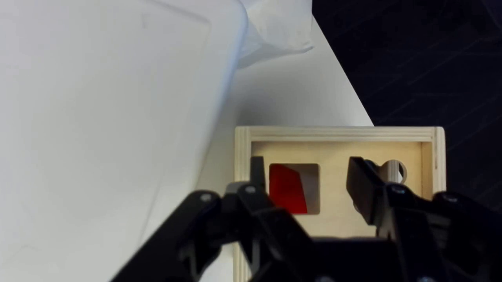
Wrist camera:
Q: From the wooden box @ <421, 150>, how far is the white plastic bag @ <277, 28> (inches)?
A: 7.8
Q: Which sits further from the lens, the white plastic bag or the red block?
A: white plastic bag
